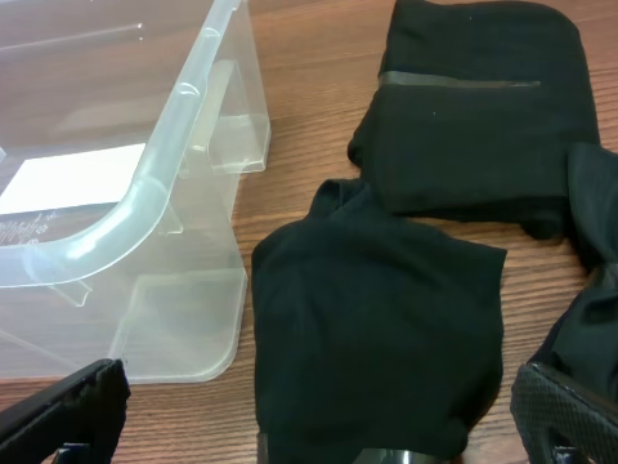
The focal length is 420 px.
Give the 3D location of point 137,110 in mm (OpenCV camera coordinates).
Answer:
(-153, -108, 374)

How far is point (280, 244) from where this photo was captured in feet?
0.770

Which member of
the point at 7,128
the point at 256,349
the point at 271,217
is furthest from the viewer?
the point at 7,128

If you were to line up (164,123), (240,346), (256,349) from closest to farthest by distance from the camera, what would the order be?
(164,123) < (256,349) < (240,346)

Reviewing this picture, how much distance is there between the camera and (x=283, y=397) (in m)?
0.184

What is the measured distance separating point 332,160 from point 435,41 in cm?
13.1

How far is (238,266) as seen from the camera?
0.859 ft

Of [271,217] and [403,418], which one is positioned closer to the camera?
[403,418]

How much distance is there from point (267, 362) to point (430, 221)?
14.0cm

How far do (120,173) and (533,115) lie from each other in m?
0.328

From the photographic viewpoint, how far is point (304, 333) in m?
0.198

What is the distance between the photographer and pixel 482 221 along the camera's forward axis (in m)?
0.255

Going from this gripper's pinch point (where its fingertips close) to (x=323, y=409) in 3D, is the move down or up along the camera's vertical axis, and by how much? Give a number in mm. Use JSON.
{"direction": "down", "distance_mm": 42}

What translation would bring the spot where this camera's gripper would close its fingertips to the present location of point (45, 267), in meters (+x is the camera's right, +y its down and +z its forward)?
(-0.079, -0.024, 0.029)

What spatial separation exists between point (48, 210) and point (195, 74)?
0.244m

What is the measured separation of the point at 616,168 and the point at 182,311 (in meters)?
0.257

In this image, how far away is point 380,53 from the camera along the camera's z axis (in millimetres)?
433

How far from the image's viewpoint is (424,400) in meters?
0.181

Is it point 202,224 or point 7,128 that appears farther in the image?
point 7,128

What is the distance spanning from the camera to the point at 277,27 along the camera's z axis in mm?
521

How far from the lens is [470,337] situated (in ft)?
0.630

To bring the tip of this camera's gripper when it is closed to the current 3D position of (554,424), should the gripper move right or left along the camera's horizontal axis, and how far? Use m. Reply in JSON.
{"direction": "right", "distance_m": 0.045}

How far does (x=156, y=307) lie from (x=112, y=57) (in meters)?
0.240

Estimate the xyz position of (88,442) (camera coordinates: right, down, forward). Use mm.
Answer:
(-44, 42, 84)

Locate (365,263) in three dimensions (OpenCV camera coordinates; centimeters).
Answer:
(2.9, 1.6, 21.4)

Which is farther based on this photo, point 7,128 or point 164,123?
point 7,128

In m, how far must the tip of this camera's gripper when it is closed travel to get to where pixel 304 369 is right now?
0.098
